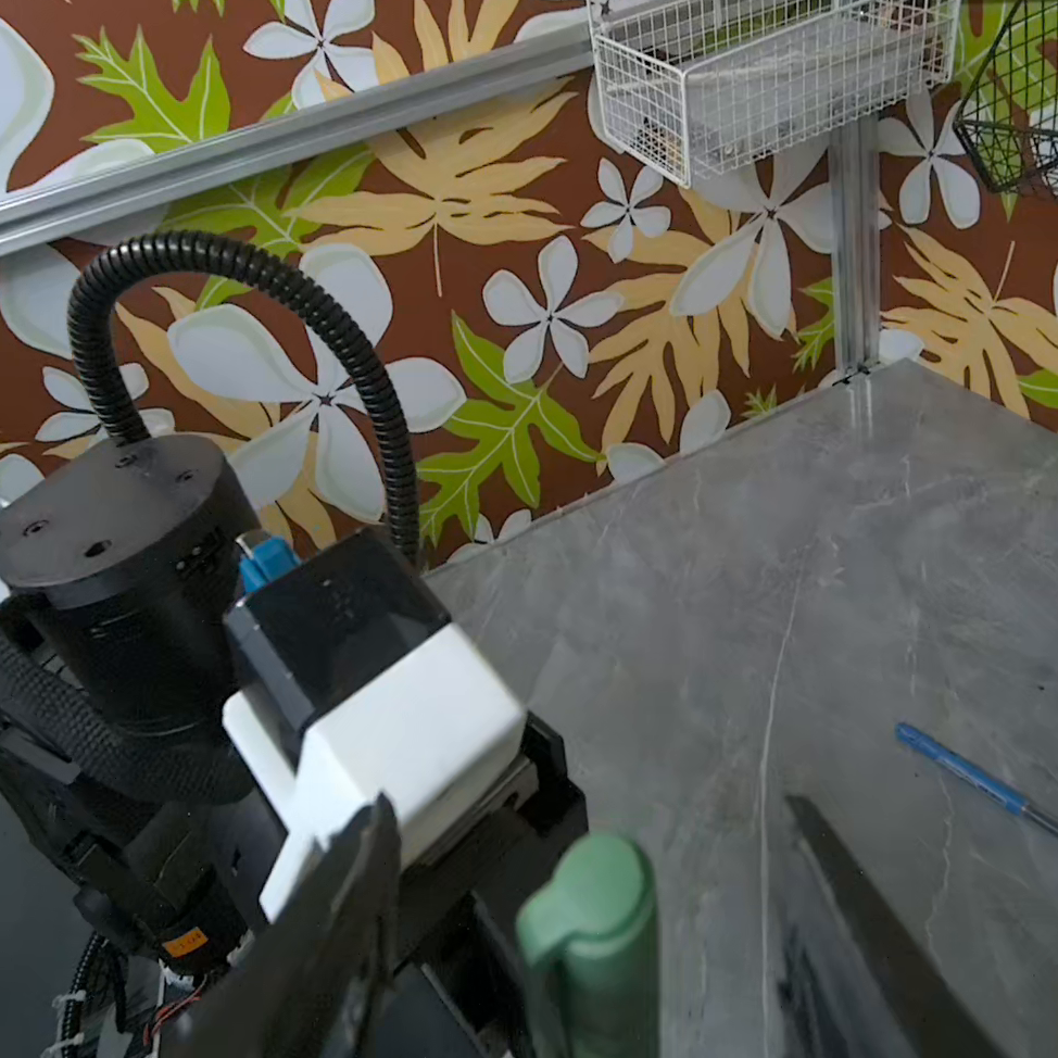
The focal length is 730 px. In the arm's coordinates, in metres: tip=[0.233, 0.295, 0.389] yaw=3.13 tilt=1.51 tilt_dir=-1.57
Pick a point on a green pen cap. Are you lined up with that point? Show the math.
Green pen cap: at (594, 936)
Going straight down, the gripper lands: below the picture
Gap right in the picture ≈ 0.003 m
Gap up in the picture ≈ -0.013 m, ignoring height (the point only appears above the landing spot because of the viewpoint)
Picture right, in the arm's axes = (cos(yaw), sin(yaw)) = (cos(3.13), sin(3.13)) = (-1.000, 0.012)
Picture up, in the arm's axes = (-sin(yaw), cos(yaw)) = (-0.012, -1.000)
Move = gap right × picture right + gap up × picture up = 0.003 × (-1.000, 0.012) + (-0.013) × (-0.012, -1.000) = (-0.003, 0.013) m
Goal = tip + move = (0.233, 0.295) + (-0.003, 0.013) = (0.230, 0.308) m
Length of the move = √((-0.003)² + 0.013²) = 0.013 m
Lined up (within 0.02 m)? 0.013 < 0.02, so yes
